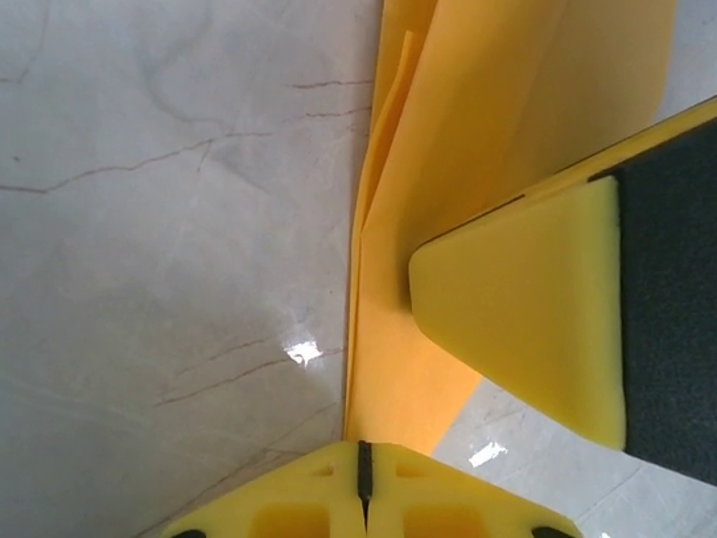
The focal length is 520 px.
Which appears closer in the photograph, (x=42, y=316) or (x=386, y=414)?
(x=42, y=316)

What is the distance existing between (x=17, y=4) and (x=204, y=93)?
2.1 centimetres

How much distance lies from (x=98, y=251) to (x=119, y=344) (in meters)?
0.013

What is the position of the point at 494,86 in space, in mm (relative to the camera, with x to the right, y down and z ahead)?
(26, -34, 98)

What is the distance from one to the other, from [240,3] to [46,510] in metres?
0.071

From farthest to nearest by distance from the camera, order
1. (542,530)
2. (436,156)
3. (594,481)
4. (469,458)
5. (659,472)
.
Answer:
1. (659,472)
2. (594,481)
3. (469,458)
4. (436,156)
5. (542,530)

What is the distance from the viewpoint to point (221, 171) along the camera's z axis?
0.072 m

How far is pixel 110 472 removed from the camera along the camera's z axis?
7.0cm

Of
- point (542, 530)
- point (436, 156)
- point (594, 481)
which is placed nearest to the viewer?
point (542, 530)

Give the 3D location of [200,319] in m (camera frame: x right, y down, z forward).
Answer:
(-0.023, 0.007, 0.074)

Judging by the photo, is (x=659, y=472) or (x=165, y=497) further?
(x=659, y=472)

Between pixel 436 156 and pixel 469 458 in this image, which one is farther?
pixel 469 458

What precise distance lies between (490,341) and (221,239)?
4.2 centimetres

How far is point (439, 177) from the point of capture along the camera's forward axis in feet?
0.306

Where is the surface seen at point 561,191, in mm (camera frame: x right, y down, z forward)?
(25, -10, 64)

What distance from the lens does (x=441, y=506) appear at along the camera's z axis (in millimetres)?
69

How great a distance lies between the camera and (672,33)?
0.136m

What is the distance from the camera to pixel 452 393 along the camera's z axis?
0.354ft

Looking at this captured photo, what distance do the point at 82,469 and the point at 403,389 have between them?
5.5 cm

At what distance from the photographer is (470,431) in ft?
0.377

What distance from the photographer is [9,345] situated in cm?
6.1

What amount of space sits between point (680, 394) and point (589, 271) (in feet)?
0.059

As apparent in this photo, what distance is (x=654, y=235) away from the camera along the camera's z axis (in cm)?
5.8
